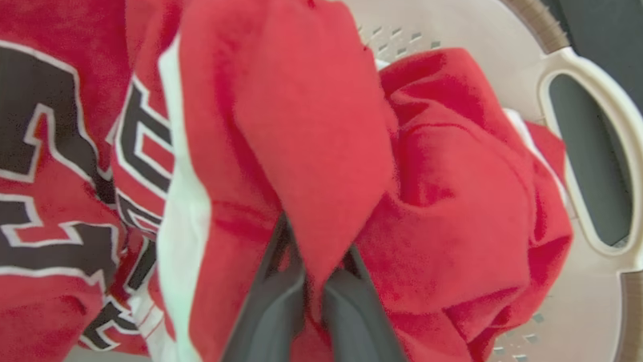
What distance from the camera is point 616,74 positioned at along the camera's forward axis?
325mm

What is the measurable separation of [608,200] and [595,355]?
261 mm

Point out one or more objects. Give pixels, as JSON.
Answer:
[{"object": "clothing", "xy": [303, 90]}]

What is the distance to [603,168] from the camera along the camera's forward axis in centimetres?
38.0

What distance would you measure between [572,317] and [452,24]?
163mm

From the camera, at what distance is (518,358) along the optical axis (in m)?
0.207

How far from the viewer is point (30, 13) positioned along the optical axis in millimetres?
119

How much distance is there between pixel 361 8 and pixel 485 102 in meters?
0.083

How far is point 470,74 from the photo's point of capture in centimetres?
16.0

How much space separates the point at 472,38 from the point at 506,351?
170mm

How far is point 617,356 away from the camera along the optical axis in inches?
6.97

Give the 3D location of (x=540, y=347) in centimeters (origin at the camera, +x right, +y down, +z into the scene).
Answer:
(11.3, 8.7, 20.3)

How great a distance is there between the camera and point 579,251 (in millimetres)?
201

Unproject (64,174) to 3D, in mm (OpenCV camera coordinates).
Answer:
(-102, -2, 150)

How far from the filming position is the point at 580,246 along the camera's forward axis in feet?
0.661
